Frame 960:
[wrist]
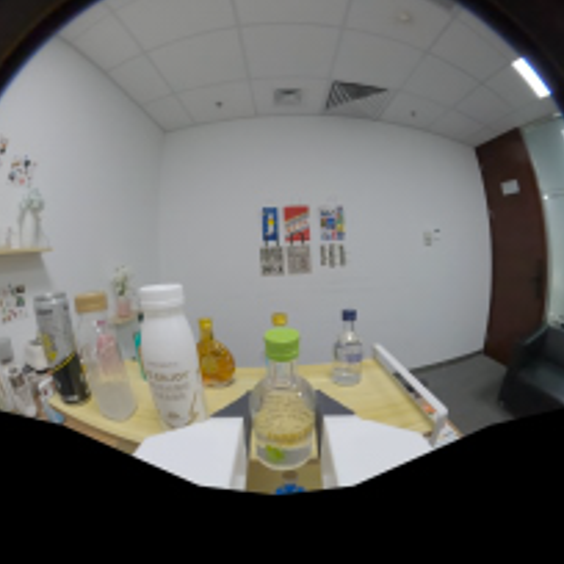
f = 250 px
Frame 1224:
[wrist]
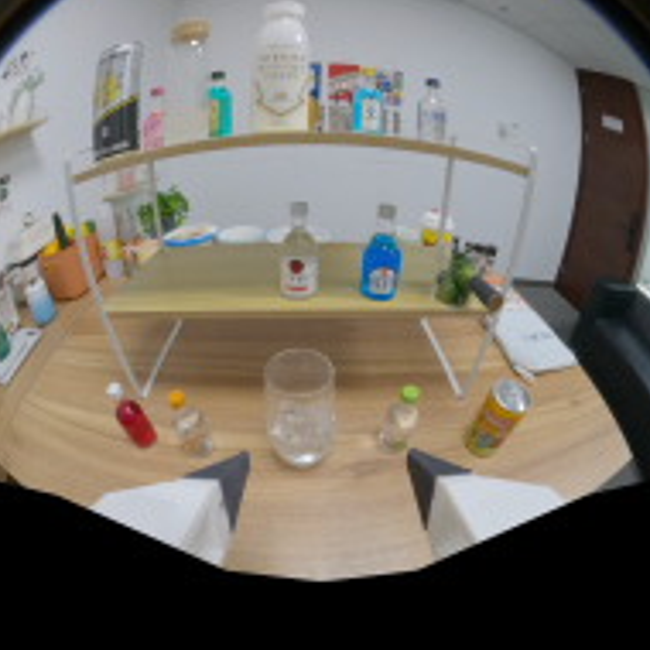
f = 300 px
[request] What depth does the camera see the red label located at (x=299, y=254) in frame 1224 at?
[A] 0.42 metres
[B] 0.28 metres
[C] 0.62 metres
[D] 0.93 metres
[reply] B
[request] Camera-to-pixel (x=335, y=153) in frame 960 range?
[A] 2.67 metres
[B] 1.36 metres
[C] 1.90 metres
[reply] C
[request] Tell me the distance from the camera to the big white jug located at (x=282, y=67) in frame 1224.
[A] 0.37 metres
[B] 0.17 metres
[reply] B
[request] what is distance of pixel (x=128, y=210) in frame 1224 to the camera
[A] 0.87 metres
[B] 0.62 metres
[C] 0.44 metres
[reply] B
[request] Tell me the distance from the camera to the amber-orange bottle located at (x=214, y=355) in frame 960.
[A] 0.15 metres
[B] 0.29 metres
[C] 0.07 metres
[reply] B
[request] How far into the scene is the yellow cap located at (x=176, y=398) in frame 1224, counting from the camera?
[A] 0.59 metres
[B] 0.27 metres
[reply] B
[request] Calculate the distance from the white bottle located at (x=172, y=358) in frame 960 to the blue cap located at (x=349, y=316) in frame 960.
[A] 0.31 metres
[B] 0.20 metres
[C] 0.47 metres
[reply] B
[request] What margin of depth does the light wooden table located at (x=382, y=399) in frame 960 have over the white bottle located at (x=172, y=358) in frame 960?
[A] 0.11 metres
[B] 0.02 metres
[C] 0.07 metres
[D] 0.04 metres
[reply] C
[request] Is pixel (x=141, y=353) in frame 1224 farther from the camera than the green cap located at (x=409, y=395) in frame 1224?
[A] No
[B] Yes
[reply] B
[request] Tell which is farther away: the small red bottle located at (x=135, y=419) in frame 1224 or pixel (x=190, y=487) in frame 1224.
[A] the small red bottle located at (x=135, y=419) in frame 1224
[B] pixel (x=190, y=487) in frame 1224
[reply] A
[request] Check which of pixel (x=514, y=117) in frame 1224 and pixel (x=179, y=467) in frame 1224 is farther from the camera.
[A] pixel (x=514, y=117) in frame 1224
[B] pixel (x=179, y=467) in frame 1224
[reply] A
